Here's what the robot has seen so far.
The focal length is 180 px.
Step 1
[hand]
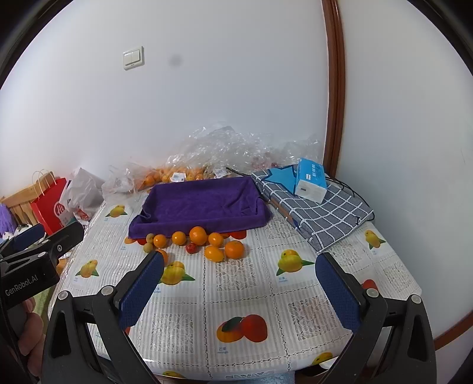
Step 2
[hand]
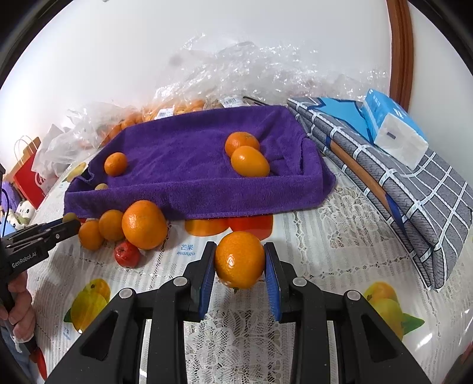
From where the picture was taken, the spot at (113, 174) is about 23 cm away.
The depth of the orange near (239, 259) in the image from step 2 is 9 cm.
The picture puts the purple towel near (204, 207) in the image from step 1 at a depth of 51 cm.
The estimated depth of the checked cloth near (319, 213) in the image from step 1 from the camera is 46 cm.
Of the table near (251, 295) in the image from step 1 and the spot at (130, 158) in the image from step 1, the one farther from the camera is the spot at (130, 158) in the image from step 1.
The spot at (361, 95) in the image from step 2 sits 32 cm from the camera.
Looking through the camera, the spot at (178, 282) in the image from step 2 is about 8 cm away.
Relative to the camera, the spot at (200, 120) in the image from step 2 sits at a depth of 30 cm.
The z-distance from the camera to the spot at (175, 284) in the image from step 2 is 7 cm.
